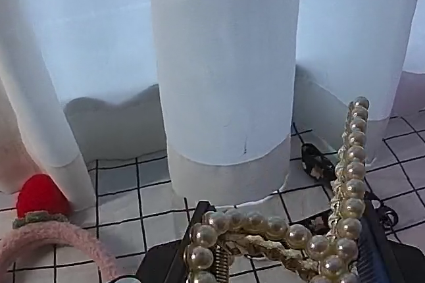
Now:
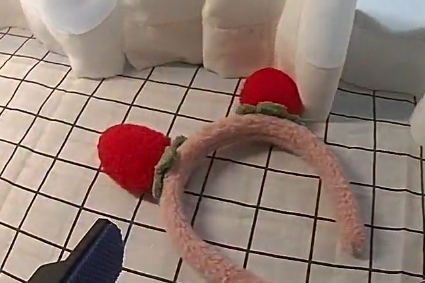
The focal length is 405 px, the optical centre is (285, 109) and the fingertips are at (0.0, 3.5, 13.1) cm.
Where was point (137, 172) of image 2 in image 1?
out of view
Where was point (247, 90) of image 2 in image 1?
[20, 203]
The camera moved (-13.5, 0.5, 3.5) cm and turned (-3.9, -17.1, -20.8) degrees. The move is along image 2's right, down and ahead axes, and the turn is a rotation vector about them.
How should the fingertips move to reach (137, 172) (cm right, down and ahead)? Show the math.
In image 1: out of view, so can't triangulate
Estimated depth ≈ 29.9 cm
Right of the camera ≈ -11.5 cm
Down from the camera ≈ 4.9 cm
From the fingertips = (right, down, depth) - fingertips = (-11.5, 4.9, 29.9) - (0.0, 3.5, 13.1) = (-11.5, 1.4, 16.8) cm
Would closing now pinch that exact spot? no
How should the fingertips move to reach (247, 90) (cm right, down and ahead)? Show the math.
In image 1: (20, 203)
Lens distortion: too large to triangulate
Estimated depth ≈ 36.9 cm
Right of the camera = (x - centre x) × depth / focal length = (247 - 285) × 36.9 / 405 = -3.5 cm
Down from the camera = (y - centre y) × depth / focal length = (90 - 109) × 36.9 / 405 = -1.7 cm
From the fingertips = (right, down, depth) - fingertips = (-3.5, -1.7, 36.9) - (0.0, 3.5, 13.1) = (-3.5, -5.2, 23.8) cm
Would closing now pinch that exact spot? no
